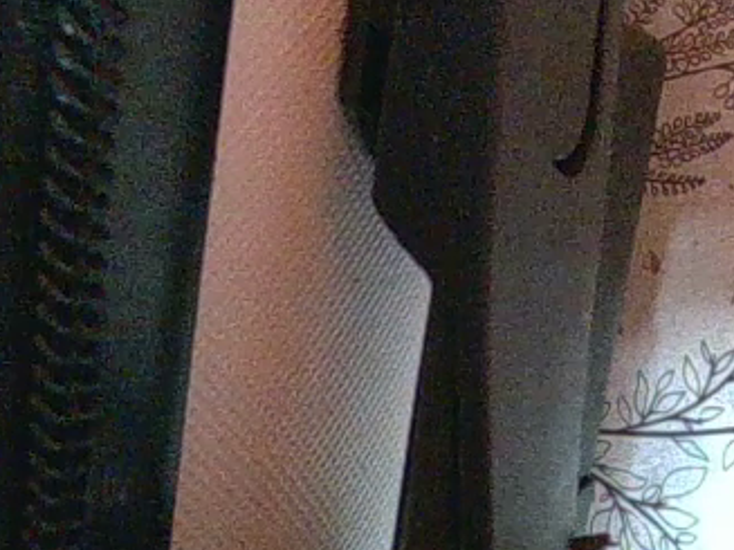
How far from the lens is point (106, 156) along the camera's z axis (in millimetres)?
67

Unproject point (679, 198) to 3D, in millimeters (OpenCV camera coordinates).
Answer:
(49, -12, 133)

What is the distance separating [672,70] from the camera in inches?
5.27

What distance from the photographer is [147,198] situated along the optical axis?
71 mm

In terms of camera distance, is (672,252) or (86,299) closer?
(86,299)

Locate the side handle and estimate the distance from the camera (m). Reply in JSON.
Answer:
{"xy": [519, 95], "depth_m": 0.067}

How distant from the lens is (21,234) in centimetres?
6.7

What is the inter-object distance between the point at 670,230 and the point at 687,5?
3.5cm

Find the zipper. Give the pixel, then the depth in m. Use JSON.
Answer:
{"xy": [79, 207], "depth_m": 0.067}

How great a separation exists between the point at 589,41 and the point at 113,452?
0.170ft

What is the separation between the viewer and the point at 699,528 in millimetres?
131

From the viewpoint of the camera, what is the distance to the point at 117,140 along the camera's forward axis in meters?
0.07

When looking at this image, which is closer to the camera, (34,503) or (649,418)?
(34,503)

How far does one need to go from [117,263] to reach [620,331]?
93mm

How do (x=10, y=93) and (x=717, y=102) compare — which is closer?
(x=10, y=93)

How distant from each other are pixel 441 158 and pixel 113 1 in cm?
2.6

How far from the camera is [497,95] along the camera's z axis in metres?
0.07

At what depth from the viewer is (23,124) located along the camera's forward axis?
65mm

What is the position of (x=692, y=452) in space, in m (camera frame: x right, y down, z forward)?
(0.051, 0.028, 0.132)
